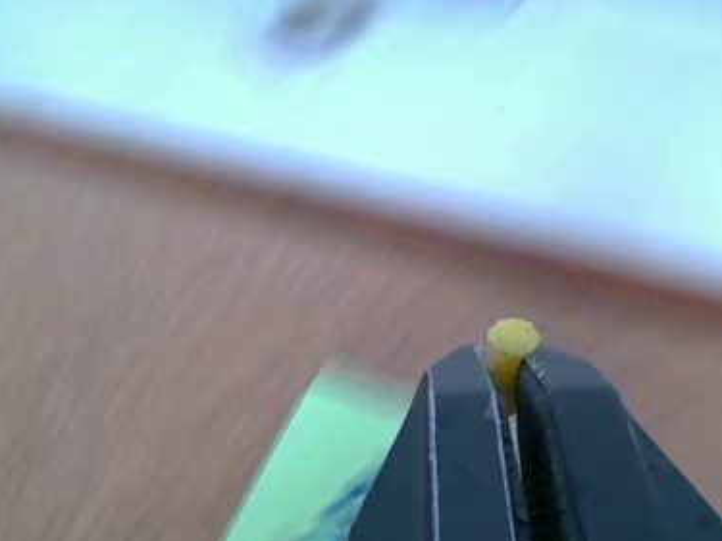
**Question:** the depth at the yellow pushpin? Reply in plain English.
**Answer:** The range from the camera to the yellow pushpin is 93 millimetres.

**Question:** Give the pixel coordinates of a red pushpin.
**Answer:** I don't see the red pushpin anywhere in the frame.

